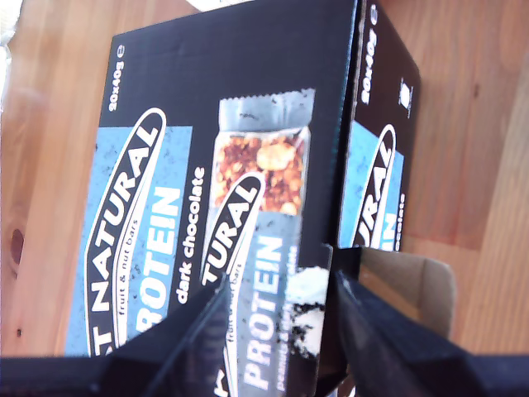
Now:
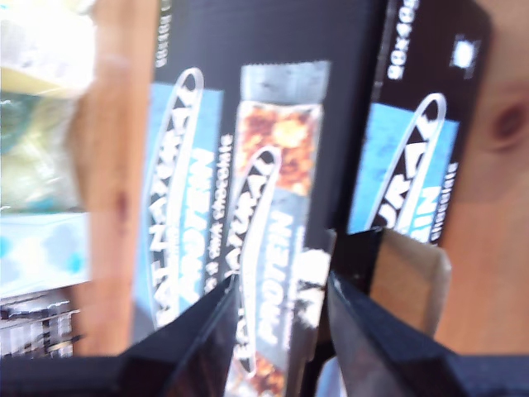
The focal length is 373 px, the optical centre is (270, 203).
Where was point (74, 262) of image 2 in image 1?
out of view
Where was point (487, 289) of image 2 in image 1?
hidden
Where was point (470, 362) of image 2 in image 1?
on the gripper
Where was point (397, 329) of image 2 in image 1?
on the gripper
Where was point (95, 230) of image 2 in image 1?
out of view
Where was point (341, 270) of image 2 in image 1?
moved
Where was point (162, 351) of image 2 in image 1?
on the gripper
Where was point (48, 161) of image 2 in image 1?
out of view
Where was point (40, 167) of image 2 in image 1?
out of view
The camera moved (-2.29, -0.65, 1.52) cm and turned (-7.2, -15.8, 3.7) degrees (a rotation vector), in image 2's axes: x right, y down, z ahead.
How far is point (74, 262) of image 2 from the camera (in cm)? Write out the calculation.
Match in image 1: out of view, so can't triangulate
Depth ≈ 48.4 cm
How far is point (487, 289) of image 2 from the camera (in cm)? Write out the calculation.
Match in image 1: hidden, so can't triangulate
Depth ≈ 19.6 cm
